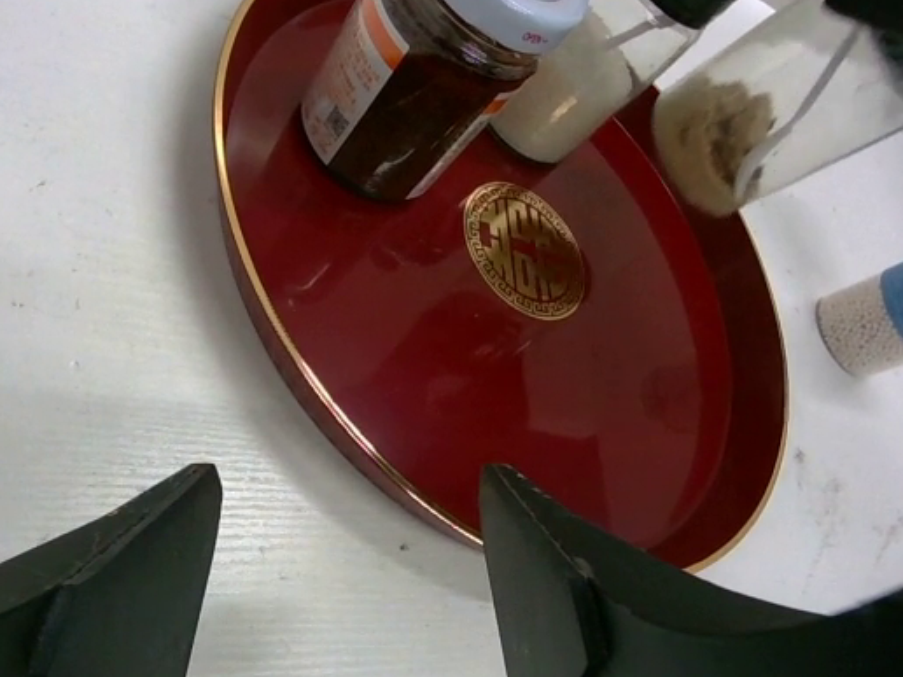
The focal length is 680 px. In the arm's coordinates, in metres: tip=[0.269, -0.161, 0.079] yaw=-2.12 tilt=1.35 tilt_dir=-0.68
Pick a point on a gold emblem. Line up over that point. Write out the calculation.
Gold emblem: at (524, 249)
Where the gripper would land: (239, 542)
Gap right in the picture ≈ 0.119 m
Gap up in the picture ≈ 0.144 m
Picture right, in the arm's axes = (cos(yaw), sin(yaw)) = (cos(-2.12), sin(-2.12)) = (-0.522, -0.853)
Picture up, in the arm's axes = (-sin(yaw), cos(yaw)) = (0.853, -0.522)
Move = gap right × picture right + gap up × picture up = 0.119 × (-0.522, -0.853) + 0.144 × (0.853, -0.522) = (0.061, -0.177) m
Goal = tip + move = (0.269, -0.161) + (0.061, -0.177) = (0.330, -0.338) m
Distance to move = √(0.061² + (-0.177)²) = 0.187 m
Already lined up (within 0.02 m)? 0.187 ≥ 0.02, so no
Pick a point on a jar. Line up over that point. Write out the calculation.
Jar: at (434, 51)
Where the gripper would land: (239, 542)
Gap right in the picture ≈ 0.022 m
Gap up in the picture ≈ 0.137 m
Picture right, in the arm's axes = (cos(yaw), sin(yaw)) = (cos(-2.12), sin(-2.12)) = (-0.522, -0.853)
Picture up, in the arm's axes = (-sin(yaw), cos(yaw)) = (0.853, -0.522)
Move = gap right × picture right + gap up × picture up = 0.022 × (-0.522, -0.853) + 0.137 × (0.853, -0.522) = (0.105, -0.090) m
Goal = tip + move = (0.269, -0.161) + (0.105, -0.090) = (0.374, -0.251) m
Distance to move = √(0.105² + (-0.090)²) = 0.138 m
Already lined up (within 0.02 m)? 0.138 ≥ 0.02, so no
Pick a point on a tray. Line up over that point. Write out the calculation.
Tray: at (609, 362)
Where the gripper would land: (239, 542)
Gap right in the picture ≈ 0.166 m
Gap up in the picture ≈ 0.099 m
Picture right, in the arm's axes = (cos(yaw), sin(yaw)) = (cos(-2.12), sin(-2.12)) = (-0.522, -0.853)
Picture up, in the arm's axes = (-sin(yaw), cos(yaw)) = (0.853, -0.522)
Move = gap right × picture right + gap up × picture up = 0.166 × (-0.522, -0.853) + 0.099 × (0.853, -0.522) = (-0.002, -0.193) m
Goal = tip + move = (0.269, -0.161) + (-0.002, -0.193) = (0.267, -0.354) m
Distance to move = √((-0.002)² + (-0.193)²) = 0.193 m
Already lined up (within 0.02 m)? 0.193 ≥ 0.02, so no
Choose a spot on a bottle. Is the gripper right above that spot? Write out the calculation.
Bottle: at (833, 74)
Where the gripper would land: (239, 542)
Gap right in the picture ≈ 0.161 m
Gap up in the picture ≈ 0.158 m
Picture right, in the arm's axes = (cos(yaw), sin(yaw)) = (cos(-2.12), sin(-2.12)) = (-0.522, -0.853)
Picture up, in the arm's axes = (-sin(yaw), cos(yaw)) = (0.853, -0.522)
Move = gap right × picture right + gap up × picture up = 0.161 × (-0.522, -0.853) + 0.158 × (0.853, -0.522) = (0.051, -0.220) m
Goal = tip + move = (0.269, -0.161) + (0.051, -0.220) = (0.320, -0.381) m
Distance to move = √(0.051² + (-0.220)²) = 0.226 m
Lined up (within 0.02 m)? 0.226 ≥ 0.02, so no
